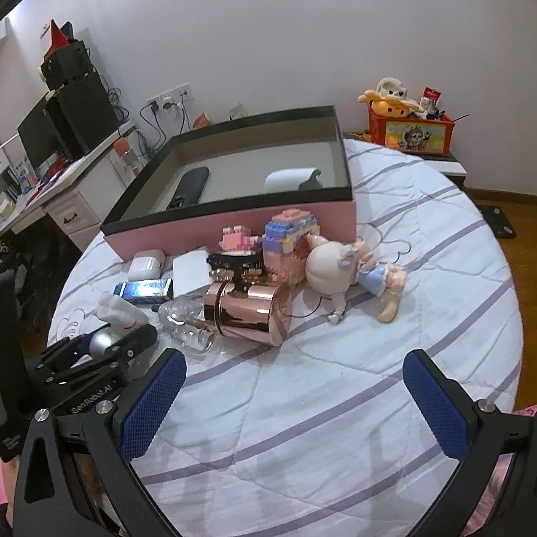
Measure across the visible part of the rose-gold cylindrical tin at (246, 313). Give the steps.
True size ≈ 3.7 cm
Edge pixels: (246, 338), (248, 285)
Size in the image = √((248 - 246)² + (338 - 285)²) = 53 px
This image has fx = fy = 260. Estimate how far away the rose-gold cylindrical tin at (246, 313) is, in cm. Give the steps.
Depth = focal length · true size / size in the image = 260 · 3.7 / 53 = 18.2 cm
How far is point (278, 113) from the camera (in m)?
0.34
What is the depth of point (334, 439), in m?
0.14
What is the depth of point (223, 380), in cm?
17.6
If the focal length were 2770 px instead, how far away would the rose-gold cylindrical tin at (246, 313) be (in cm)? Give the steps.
Depth = focal length · true size / size in the image = 2770 · 3.7 / 53 = 193.4 cm
